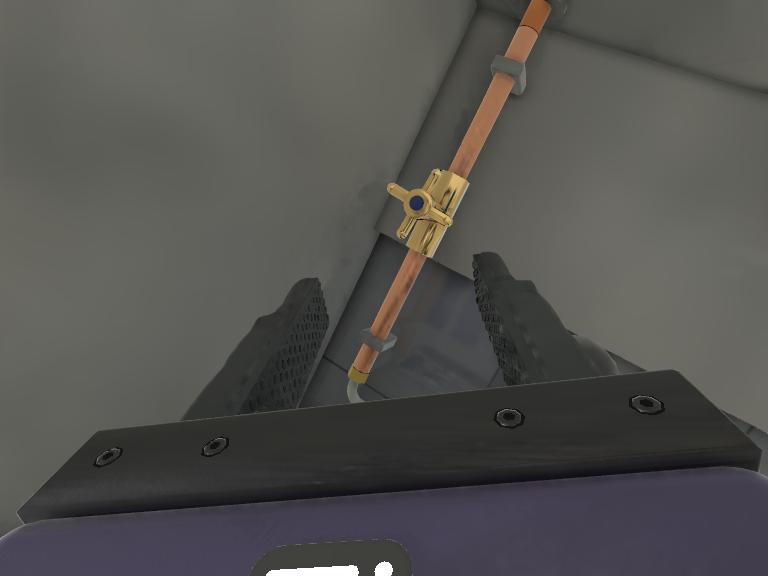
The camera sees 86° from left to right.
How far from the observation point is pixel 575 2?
387 mm

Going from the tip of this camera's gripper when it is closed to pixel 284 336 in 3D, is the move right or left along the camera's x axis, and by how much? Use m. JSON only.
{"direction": "left", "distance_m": 0.039}

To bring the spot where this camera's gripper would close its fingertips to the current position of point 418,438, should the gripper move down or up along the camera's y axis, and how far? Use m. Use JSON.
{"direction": "down", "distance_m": 0.023}

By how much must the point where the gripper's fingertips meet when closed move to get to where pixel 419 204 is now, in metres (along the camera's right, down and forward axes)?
(0.026, -0.076, 0.184)

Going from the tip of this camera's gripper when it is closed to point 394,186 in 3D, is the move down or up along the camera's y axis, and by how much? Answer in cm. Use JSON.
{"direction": "up", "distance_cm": 9.6}

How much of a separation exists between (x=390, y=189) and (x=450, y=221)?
6.5 cm

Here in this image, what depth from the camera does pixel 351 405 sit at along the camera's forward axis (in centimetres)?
7.6

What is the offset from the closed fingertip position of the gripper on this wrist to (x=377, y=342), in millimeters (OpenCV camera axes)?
(-14, 61, 279)

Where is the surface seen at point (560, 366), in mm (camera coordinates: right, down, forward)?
(40, 18, 92)

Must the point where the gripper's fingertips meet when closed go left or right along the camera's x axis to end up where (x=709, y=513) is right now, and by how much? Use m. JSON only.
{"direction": "right", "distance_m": 0.030}

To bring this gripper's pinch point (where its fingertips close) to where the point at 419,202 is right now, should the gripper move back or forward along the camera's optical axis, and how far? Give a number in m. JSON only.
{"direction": "forward", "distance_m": 0.184}

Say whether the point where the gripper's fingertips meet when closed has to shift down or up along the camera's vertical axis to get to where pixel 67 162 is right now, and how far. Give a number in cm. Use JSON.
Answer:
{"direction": "up", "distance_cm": 5.8}

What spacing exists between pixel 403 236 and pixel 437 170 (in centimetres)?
6.7

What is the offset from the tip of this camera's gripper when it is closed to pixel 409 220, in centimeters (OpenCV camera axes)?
(1.7, -6.4, 19.4)

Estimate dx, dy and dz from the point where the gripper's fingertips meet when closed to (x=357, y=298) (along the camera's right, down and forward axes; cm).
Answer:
(-4.3, 1.4, 38.8)

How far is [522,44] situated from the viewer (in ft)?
1.326

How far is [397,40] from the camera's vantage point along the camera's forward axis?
0.367 meters

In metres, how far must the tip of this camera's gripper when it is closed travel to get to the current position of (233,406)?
0.099

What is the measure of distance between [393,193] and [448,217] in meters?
0.058

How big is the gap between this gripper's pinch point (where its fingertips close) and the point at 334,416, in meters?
0.115
